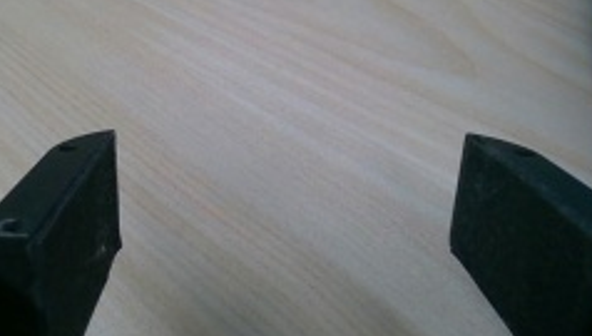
Question: Which is nearer to the camera, would you say: pixel (x=384, y=110) or pixel (x=108, y=175)?
Answer: pixel (x=108, y=175)

Question: Which is nearer to the camera, would you say: pixel (x=157, y=168) or pixel (x=496, y=275)?
Answer: pixel (x=496, y=275)

Question: Which is nearer to the camera, would you say: pixel (x=31, y=294) or pixel (x=262, y=282)?
Answer: pixel (x=31, y=294)

Question: From where this photo was taken, how far away is pixel (x=88, y=18)? No need to be exact. Write numbers in words.
Answer: one hundred seventy-one millimetres

Question: What is the true 3D distance from pixel (x=157, y=168) to pixel (x=31, y=294)? No need to be exact. Write numbers in words.
Answer: eighty-two millimetres

Question: how far apart pixel (x=496, y=275) and pixel (x=384, y=110)
No need to be exact. Write numbers in words.
Answer: seventy-two millimetres

